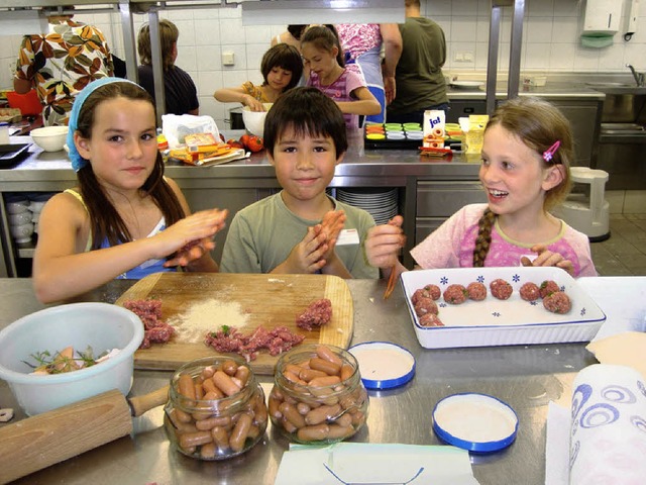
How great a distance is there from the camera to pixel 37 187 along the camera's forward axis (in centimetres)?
266

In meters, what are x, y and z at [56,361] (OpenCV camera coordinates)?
(-0.43, 0.19, 0.97)

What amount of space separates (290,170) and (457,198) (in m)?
1.20

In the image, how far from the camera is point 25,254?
279 cm

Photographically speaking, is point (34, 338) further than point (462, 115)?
No

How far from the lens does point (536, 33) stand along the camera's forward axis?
5.22 metres

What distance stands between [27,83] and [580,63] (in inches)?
175

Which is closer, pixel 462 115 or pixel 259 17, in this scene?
pixel 259 17

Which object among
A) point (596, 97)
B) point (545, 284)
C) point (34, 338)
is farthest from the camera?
point (596, 97)

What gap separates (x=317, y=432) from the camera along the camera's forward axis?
2.79ft

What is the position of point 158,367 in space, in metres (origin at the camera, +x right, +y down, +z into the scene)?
(-0.30, 0.23, 1.10)

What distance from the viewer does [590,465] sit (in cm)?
67

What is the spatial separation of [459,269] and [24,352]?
88 cm

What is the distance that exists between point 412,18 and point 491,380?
3.45m

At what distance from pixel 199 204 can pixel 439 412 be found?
2.05 metres

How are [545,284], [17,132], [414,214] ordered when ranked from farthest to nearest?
[17,132], [414,214], [545,284]

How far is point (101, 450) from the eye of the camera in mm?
876

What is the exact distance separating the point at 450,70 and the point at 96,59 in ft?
10.4

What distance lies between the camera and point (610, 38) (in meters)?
5.17

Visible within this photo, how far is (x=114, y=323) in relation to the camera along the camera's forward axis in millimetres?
1062

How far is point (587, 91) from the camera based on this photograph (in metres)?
4.83

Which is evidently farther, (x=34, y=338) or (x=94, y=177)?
(x=94, y=177)

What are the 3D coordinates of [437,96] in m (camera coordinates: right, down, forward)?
(0.79, -1.01, 4.15)
